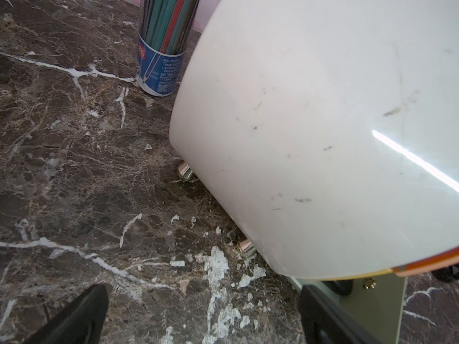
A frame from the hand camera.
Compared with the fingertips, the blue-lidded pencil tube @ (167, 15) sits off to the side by 3.9 cm to the left.
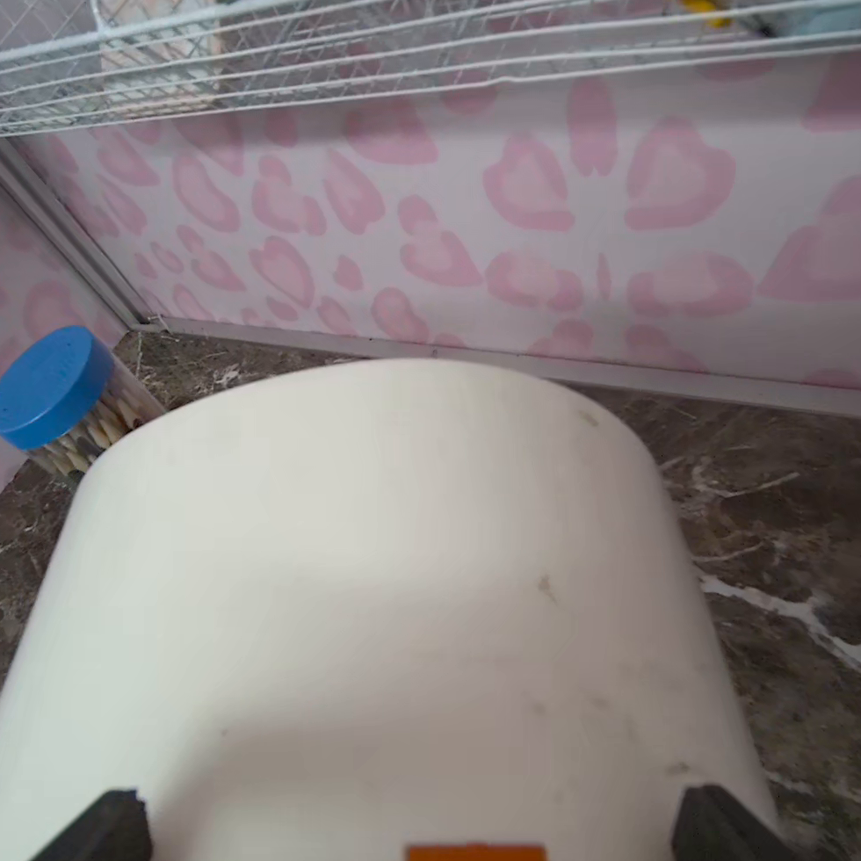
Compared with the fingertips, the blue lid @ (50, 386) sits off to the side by 18.0 cm to the left.
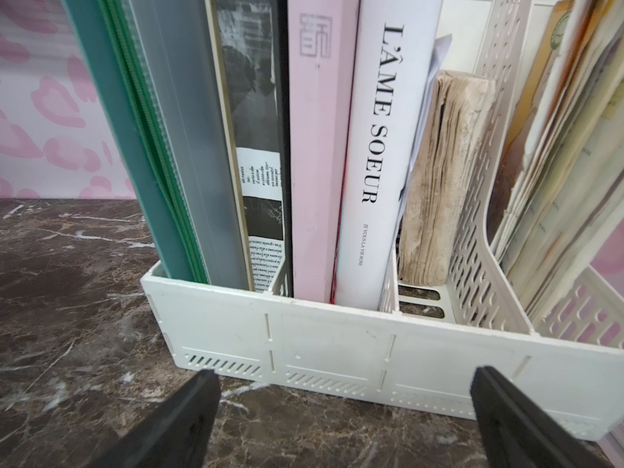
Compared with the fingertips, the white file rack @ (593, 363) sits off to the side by 14.6 cm to the right.
